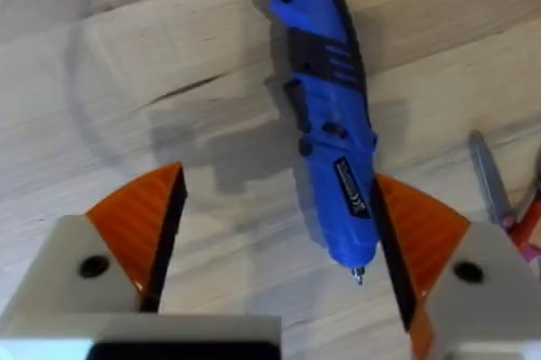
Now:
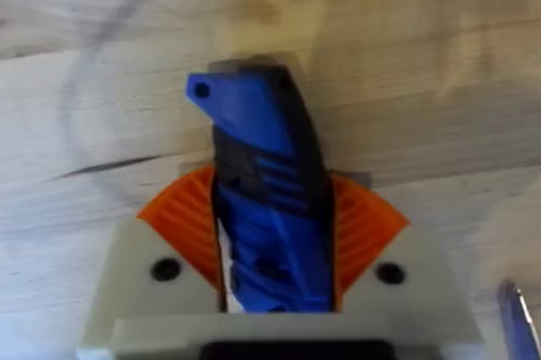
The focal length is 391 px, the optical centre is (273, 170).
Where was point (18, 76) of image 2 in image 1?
[108, 26]
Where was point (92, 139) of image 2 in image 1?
[169, 69]
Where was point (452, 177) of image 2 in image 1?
[428, 59]
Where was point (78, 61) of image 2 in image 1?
[155, 7]
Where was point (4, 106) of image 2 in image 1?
[99, 52]
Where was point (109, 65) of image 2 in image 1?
[178, 8]
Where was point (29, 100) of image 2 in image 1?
[118, 45]
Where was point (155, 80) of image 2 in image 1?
[214, 15]
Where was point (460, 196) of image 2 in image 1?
[434, 72]
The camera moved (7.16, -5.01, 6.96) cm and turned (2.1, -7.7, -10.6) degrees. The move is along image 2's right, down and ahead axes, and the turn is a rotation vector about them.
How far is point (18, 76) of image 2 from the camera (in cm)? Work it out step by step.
In image 1: (108, 26)
Lens distortion: small
With the camera's turn undone = (108, 26) rotated by (-2.1, 7.7, 10.6) degrees = (194, 26)
Disparity in x = 194 − 18 = 176 px
Pixels from centre = 194 − 273 = -79 px
Depth = (focal length × move right − pixels from centre × move ahead) ÷ disparity = (391 × 7.16 − (-79) × 6.96) ÷ 176 = (2799.56 − (-549.84)) ÷ 176 = 3349.4 ÷ 176 = 19.0 cm
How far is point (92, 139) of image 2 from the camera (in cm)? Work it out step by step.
In image 1: (169, 69)
Lens distortion: small
With the camera's turn undone = (169, 69) rotated by (-2.1, 7.7, 10.6) degrees = (242, 74)
Disparity in x = 242 − 92 = 150 px
Pixels from centre = 242 − 273 = -31 px
Depth = (focal length × move right − pixels from centre × move ahead) ÷ disparity = (391 × 7.16 − (-31) × 6.96) ÷ 150 = (2799.56 − (-215.76)) ÷ 150 = 3015.32 ÷ 150 = 20.1 cm
